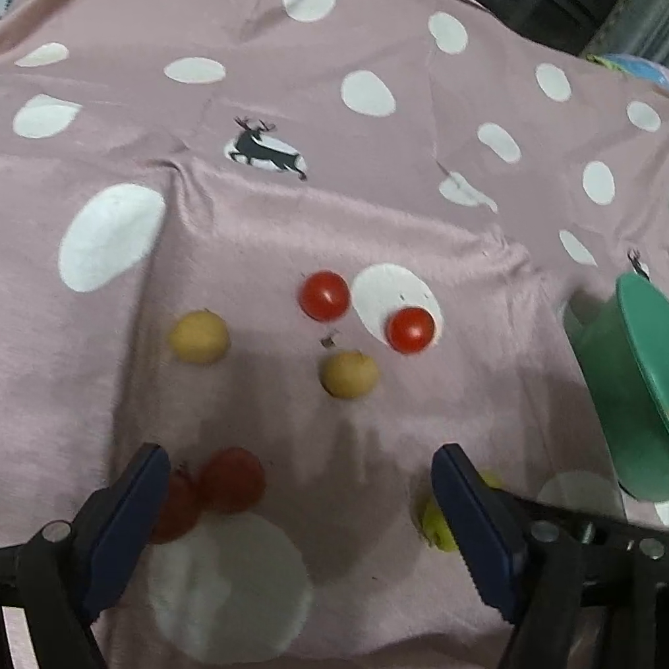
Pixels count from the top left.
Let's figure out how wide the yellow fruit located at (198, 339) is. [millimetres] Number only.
26
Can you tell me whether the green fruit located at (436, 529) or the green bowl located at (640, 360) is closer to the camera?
green fruit
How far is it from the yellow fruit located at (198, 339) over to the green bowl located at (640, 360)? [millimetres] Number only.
262
